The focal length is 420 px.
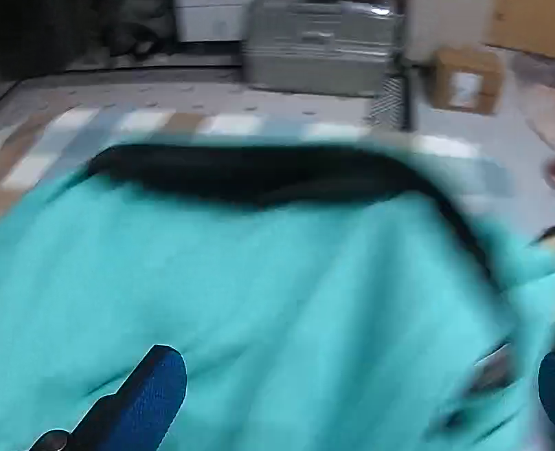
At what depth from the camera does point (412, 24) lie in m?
1.19

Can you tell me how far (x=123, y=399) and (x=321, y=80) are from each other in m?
1.24

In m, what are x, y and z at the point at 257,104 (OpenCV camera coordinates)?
(-0.070, -0.364, 1.257)

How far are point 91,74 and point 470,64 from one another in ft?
4.78

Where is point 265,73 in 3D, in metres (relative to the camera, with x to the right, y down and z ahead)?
(-0.050, -0.468, 1.258)

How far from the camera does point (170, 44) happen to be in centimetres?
158.8

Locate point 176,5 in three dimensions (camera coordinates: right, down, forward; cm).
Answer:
(-40.9, -79.9, 139.0)

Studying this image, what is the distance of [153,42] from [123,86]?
27.3cm

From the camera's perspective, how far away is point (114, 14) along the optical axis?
1.55 m

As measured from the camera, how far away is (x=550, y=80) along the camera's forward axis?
1.35 m

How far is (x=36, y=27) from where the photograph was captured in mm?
1507

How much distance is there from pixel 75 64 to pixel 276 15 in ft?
3.57

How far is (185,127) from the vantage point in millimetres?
479

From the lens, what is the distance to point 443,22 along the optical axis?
115.9 centimetres

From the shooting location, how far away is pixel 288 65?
1.21 meters

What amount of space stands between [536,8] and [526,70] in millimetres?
314

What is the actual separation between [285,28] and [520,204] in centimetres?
81.1

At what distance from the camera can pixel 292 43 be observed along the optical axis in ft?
3.81
